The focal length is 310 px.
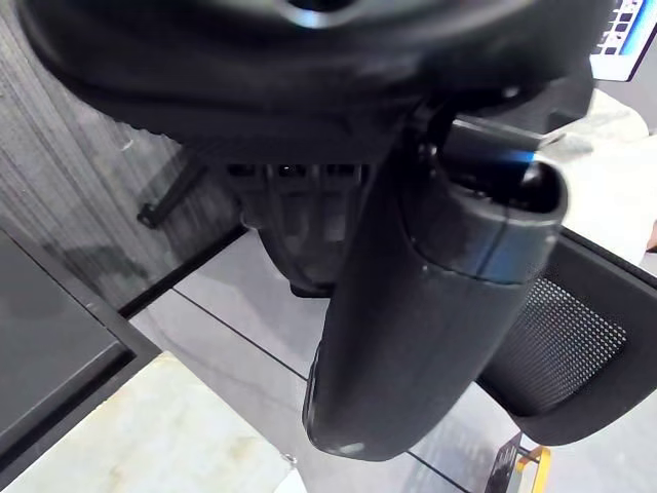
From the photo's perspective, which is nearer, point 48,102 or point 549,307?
point 549,307

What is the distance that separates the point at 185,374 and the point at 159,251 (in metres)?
0.818

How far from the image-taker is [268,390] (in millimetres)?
758

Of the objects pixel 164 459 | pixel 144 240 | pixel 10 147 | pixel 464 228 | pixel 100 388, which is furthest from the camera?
pixel 144 240

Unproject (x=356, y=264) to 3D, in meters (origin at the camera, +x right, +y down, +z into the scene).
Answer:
(0.003, 0.001, 0.061)

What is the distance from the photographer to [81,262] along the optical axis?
0.782m

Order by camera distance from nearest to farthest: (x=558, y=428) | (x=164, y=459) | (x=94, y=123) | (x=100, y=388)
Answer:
(x=164, y=459)
(x=100, y=388)
(x=558, y=428)
(x=94, y=123)

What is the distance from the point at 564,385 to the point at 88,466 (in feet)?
1.394

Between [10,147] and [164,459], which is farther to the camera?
[10,147]

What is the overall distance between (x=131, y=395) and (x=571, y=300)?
0.389 metres

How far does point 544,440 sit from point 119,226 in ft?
3.288

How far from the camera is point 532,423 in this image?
1.309 feet

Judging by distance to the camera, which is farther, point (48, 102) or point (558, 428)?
point (48, 102)

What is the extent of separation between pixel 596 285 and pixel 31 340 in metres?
0.523

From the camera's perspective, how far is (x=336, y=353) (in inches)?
2.75

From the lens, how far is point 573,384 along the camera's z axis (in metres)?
0.317

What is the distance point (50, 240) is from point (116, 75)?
0.921 m

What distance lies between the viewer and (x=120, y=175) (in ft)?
2.596

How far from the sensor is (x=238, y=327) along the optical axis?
2.884 feet

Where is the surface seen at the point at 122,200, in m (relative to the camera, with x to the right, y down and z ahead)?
(-0.575, -0.146, 0.815)

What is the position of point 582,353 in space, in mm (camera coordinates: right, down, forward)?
(226, 92, 296)

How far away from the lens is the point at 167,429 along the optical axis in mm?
235

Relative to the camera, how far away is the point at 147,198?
86.8 cm
